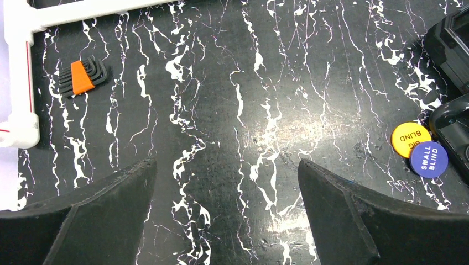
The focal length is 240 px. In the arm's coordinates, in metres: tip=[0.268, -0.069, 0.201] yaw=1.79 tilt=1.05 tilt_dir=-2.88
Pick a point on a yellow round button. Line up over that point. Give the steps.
Yellow round button: at (411, 133)
Where the gripper would land: (237, 170)
Gap right in the image ≈ 0.232 m
Gap up in the image ≈ 0.049 m
Image right, in the arm's axes = (cos(yaw), sin(yaw)) = (cos(1.79), sin(1.79)) = (-0.217, 0.976)
Image up, in the arm's axes = (-sin(yaw), cos(yaw)) = (-0.976, -0.217)
Move = gap right × image right + gap up × image up = 0.232 × (-0.217, 0.976) + 0.049 × (-0.976, -0.217) = (-0.098, 0.216) m
Target = tip + move = (0.268, -0.069) + (-0.098, 0.216) = (0.170, 0.147) m
Length of the move = √((-0.098)² + 0.216²) = 0.237 m
Lined up before moving (within 0.02 m)? 0.237 ≥ 0.02, so no
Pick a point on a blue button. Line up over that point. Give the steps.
Blue button: at (428, 155)
Where the gripper would land: (237, 170)
Gap right in the image ≈ 0.249 m
Gap up in the image ≈ 0.019 m
Image right, in the arm's axes = (cos(yaw), sin(yaw)) = (cos(1.79), sin(1.79)) = (-0.217, 0.976)
Image up, in the arm's axes = (-sin(yaw), cos(yaw)) = (-0.976, -0.217)
Move = gap right × image right + gap up × image up = 0.249 × (-0.217, 0.976) + 0.019 × (-0.976, -0.217) = (-0.073, 0.239) m
Target = tip + move = (0.268, -0.069) + (-0.073, 0.239) = (0.195, 0.170) m
Length of the move = √((-0.073)² + 0.239²) = 0.250 m
Lined up before moving (within 0.02 m)? 0.250 ≥ 0.02, so no
